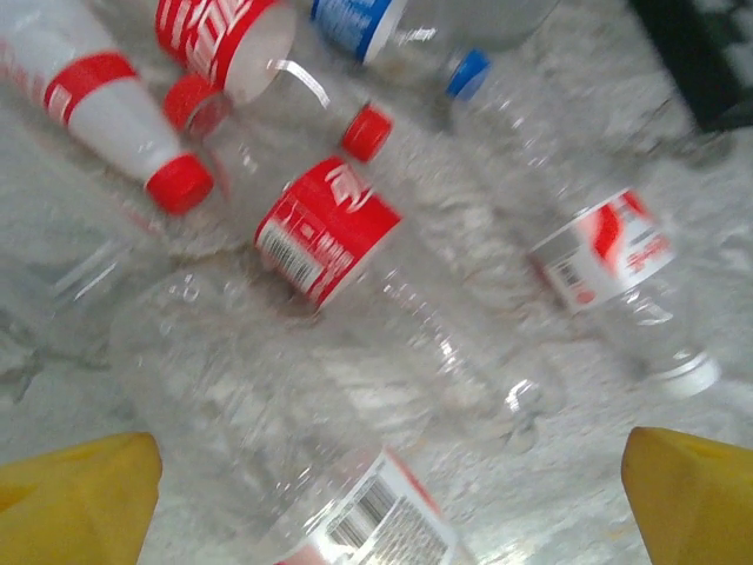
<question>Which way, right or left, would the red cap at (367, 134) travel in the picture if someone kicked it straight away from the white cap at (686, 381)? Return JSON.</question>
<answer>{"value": "left"}</answer>
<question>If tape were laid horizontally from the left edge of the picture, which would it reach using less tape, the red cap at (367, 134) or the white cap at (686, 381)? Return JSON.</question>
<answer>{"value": "the red cap"}</answer>
